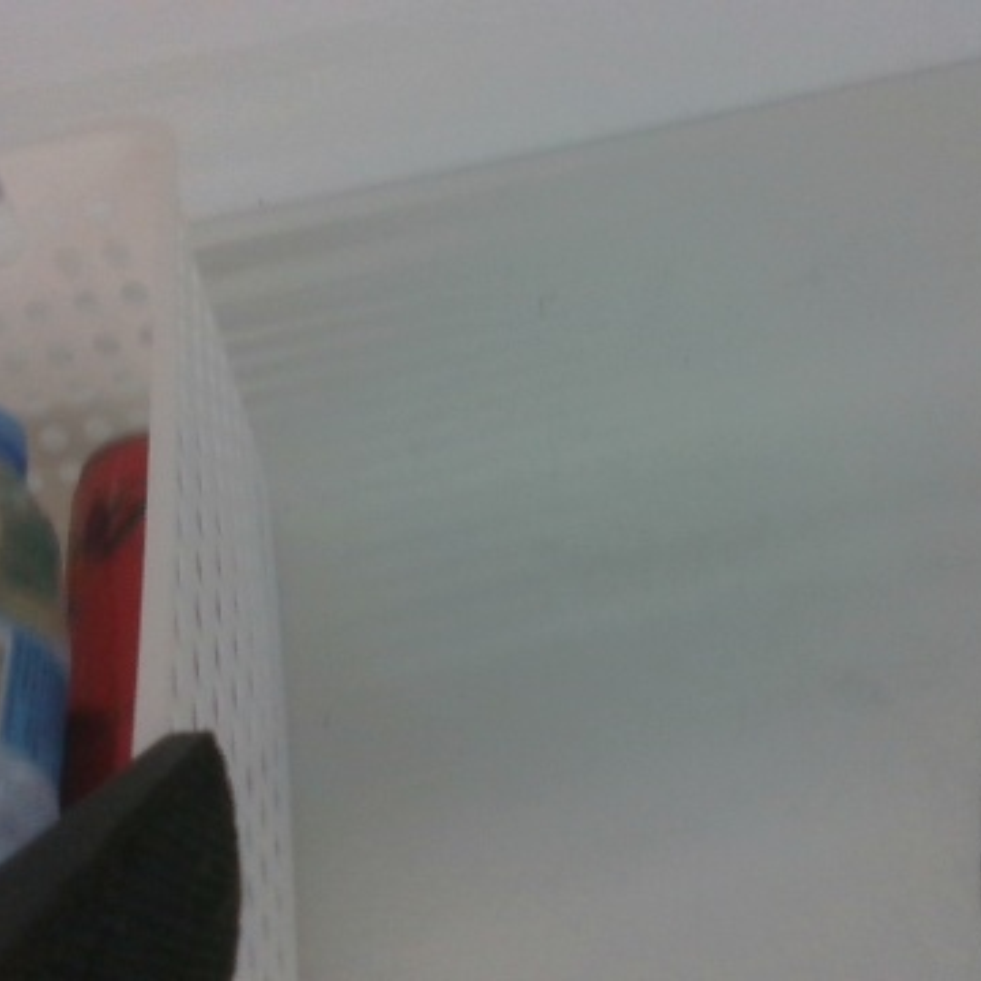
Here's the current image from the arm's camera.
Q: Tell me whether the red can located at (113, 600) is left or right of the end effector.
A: Left
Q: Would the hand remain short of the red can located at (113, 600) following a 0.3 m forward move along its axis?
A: No
